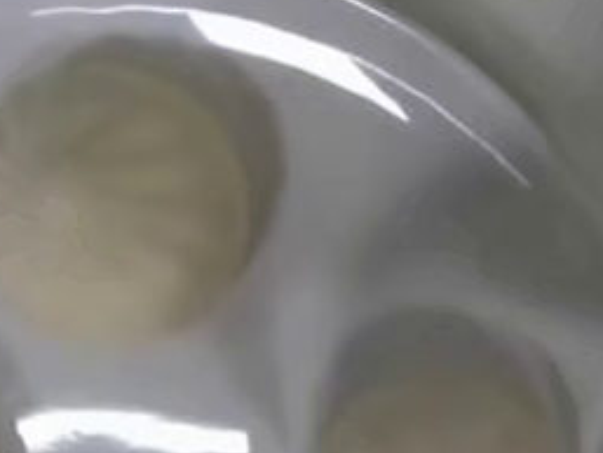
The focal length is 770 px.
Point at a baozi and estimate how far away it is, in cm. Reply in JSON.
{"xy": [116, 191], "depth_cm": 19.6}
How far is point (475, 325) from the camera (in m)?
0.238
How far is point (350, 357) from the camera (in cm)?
24.0
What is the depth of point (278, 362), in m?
0.240
